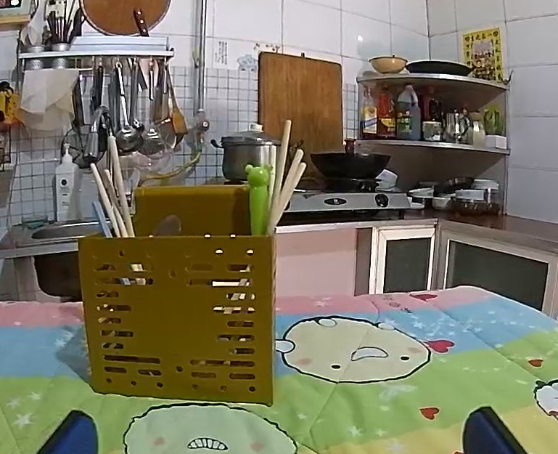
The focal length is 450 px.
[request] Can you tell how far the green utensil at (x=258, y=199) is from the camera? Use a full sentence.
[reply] Judging by eye, the green utensil at (x=258, y=199) is 37.3 centimeters from the camera.
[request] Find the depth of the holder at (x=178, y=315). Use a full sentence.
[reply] The camera is separated from the holder at (x=178, y=315) by 32.5 centimeters.
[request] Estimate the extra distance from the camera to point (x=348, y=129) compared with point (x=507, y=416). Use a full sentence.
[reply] Along the optical axis, point (x=348, y=129) is offset behind point (x=507, y=416) by 187.1 centimeters.
